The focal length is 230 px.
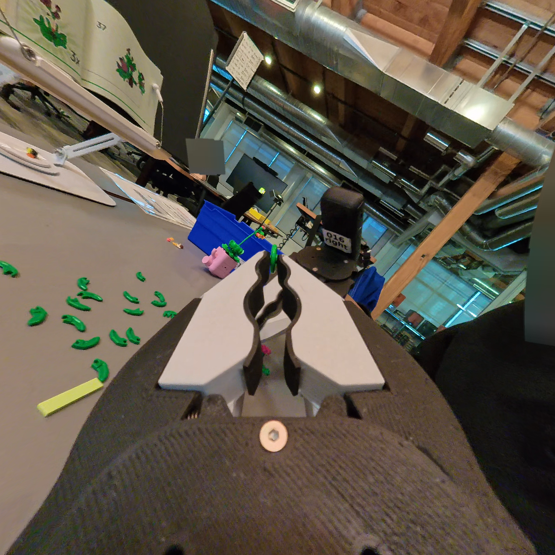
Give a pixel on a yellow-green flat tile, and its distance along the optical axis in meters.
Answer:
(70, 396), 0.139 meters

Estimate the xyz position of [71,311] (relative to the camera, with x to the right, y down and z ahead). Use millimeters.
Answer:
(-169, 28, 191)

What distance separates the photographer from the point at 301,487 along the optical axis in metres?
0.04

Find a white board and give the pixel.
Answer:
(60, 180)

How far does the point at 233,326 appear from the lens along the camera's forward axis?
8.2 centimetres

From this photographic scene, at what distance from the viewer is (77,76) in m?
0.28

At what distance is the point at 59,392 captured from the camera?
0.14m

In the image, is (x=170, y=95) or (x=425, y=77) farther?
(x=425, y=77)

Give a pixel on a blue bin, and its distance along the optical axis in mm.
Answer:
(216, 231), 547 mm

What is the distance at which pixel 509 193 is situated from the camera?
2266mm

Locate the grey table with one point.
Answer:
[75,228]

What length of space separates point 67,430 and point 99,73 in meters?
0.40

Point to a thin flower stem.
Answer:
[249,236]

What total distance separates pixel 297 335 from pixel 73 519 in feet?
0.20

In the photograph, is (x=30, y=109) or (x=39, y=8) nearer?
(x=39, y=8)

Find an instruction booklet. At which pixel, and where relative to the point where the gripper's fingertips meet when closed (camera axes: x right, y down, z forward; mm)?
(90, 45), offset (-231, -272, 134)

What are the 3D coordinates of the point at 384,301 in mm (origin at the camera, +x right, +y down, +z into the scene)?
(1277, 291, 2777)

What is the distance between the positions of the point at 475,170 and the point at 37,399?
4.60 metres

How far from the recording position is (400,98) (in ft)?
7.83

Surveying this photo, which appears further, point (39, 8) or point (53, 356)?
point (39, 8)

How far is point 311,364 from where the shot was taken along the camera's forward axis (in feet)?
0.23

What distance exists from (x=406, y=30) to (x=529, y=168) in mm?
2085

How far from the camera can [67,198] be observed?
1.138 feet
